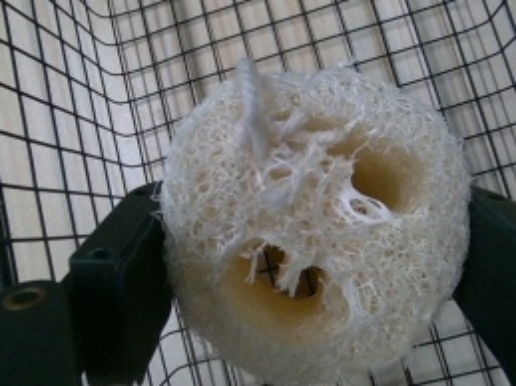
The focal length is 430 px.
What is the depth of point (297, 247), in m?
0.08
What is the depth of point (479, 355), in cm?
15.1
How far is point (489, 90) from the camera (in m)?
0.16
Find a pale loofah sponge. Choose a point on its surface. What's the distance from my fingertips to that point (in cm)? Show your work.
Where the fingertips would meet: at (302, 202), depth ≈ 11.2 cm
Pale loofah sponge: at (313, 192), depth ≈ 7.6 cm
Ahead = object depth − fingertip depth = 7.6 − 11.2 = -3.6 cm
Right of the fingertips ≈ -0.1 cm
Down from the fingertips ≈ -0.4 cm
Distance = √(ahead² + right² + down²) = √((-3.6)² + (-0.1)² + (-0.4)²) = 3.6 cm
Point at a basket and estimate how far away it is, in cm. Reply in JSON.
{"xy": [481, 36], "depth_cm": 16.1}
